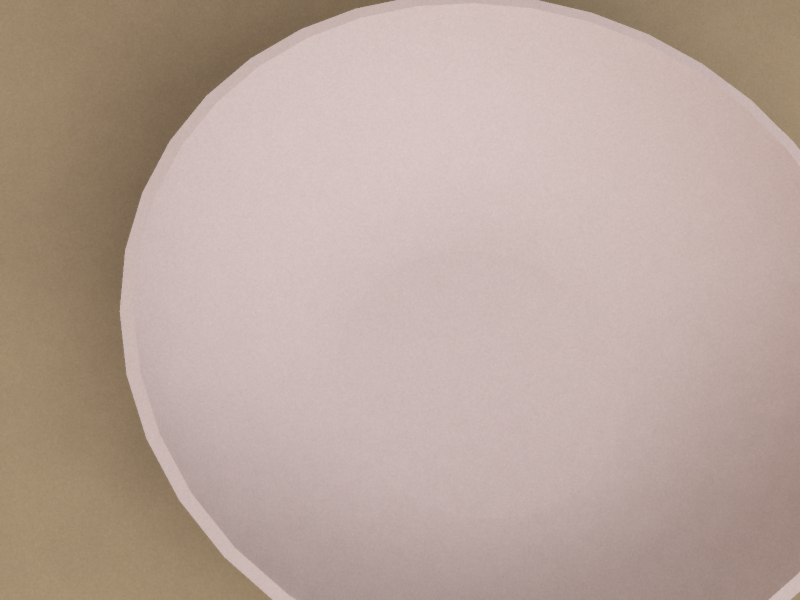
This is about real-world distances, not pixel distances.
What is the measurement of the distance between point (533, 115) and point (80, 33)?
12.6 cm

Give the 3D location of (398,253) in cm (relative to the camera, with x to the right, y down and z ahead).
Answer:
(0.0, -1.2, 42.7)

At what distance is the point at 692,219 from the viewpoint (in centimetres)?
42.8

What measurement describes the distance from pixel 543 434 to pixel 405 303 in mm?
49

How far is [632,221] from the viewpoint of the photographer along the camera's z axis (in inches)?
17.04

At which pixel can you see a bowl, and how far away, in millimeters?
[476, 314], 422 millimeters

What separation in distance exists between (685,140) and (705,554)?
109 millimetres

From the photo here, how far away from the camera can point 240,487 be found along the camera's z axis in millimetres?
374

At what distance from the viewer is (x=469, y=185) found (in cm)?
43.5

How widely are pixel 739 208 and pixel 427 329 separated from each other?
0.086m

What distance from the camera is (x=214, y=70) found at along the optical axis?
1.478 feet

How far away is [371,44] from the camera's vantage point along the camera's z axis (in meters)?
0.416

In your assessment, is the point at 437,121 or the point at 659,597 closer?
the point at 659,597

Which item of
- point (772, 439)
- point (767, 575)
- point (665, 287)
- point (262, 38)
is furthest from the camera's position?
point (262, 38)

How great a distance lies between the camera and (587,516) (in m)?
0.400

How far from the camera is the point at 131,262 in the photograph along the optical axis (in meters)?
0.370

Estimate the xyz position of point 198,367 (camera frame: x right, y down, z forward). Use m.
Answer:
(-0.047, 0.016, 0.386)

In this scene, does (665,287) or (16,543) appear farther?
(665,287)
